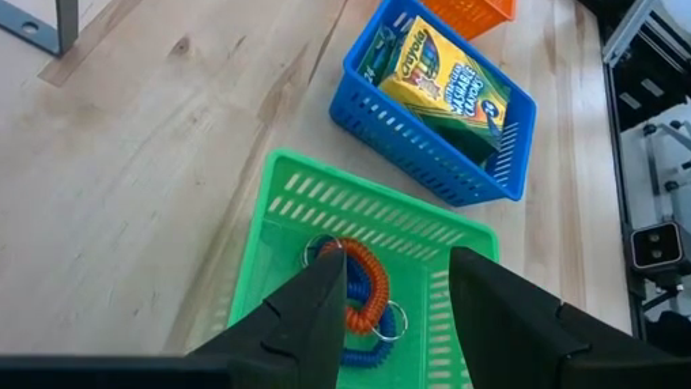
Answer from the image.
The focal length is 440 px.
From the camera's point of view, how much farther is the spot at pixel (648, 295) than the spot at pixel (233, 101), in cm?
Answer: ~14.2 centimetres
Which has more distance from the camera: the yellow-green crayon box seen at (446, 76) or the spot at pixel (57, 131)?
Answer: the yellow-green crayon box seen at (446, 76)
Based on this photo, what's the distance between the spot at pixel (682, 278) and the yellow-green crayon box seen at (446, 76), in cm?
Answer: ~30.4 centimetres
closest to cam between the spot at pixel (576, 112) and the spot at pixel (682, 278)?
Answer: the spot at pixel (682, 278)
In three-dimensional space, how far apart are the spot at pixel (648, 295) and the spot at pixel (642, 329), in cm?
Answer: ~4.1 centimetres
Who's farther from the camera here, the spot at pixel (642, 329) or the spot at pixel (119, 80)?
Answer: the spot at pixel (642, 329)
